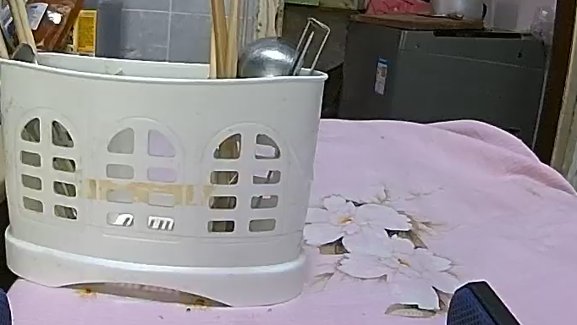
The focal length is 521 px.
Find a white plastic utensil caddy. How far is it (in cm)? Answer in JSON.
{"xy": [158, 174], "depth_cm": 26.4}
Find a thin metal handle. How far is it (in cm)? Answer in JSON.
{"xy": [312, 47], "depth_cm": 30.1}
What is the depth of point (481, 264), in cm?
33.9
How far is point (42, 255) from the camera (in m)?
0.284
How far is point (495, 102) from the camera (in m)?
1.336
